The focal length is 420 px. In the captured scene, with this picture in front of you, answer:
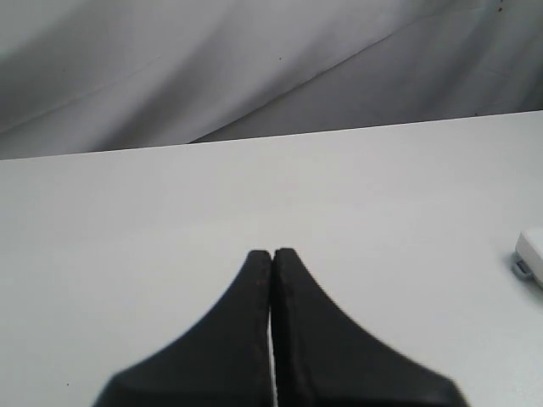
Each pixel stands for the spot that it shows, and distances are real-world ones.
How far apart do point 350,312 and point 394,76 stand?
749 mm

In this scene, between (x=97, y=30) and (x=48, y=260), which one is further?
(x=97, y=30)

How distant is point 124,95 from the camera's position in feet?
2.858

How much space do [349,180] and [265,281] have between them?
1.561ft

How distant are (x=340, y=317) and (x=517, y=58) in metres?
1.130

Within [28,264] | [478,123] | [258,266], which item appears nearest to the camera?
[258,266]

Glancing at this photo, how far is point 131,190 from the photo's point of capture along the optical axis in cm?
57.9

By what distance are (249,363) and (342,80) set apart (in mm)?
951

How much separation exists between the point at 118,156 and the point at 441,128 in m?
0.524

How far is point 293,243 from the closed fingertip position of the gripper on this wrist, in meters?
0.334

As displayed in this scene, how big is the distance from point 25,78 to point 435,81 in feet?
2.919

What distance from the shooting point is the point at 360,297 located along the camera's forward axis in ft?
1.240

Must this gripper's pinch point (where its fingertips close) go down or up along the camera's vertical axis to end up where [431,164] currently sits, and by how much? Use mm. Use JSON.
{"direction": "up", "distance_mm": 59}

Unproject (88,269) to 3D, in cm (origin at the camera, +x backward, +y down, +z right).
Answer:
(-43.9, 8.8, -18.9)

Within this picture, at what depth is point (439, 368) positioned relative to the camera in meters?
0.311

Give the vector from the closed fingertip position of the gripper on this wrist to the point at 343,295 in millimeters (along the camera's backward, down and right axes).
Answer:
(-263, 69, 65)

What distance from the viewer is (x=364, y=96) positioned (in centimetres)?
99.3

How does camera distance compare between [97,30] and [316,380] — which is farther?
[97,30]

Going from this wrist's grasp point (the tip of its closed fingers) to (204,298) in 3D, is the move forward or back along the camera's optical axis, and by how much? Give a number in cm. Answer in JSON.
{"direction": "forward", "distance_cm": 27.1}

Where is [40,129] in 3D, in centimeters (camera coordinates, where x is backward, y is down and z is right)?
(-88.0, -11.6, -47.9)

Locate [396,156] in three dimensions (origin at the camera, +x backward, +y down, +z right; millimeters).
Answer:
(-608, -41, 184)

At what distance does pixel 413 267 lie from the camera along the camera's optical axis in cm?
40.5

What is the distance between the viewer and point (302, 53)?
907 mm

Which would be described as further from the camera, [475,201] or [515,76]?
[515,76]

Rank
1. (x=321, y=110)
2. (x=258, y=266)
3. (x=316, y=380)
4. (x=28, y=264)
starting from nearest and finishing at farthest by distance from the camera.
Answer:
(x=316, y=380), (x=258, y=266), (x=28, y=264), (x=321, y=110)

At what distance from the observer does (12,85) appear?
821 mm

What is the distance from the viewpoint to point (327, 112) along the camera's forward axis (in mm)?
995
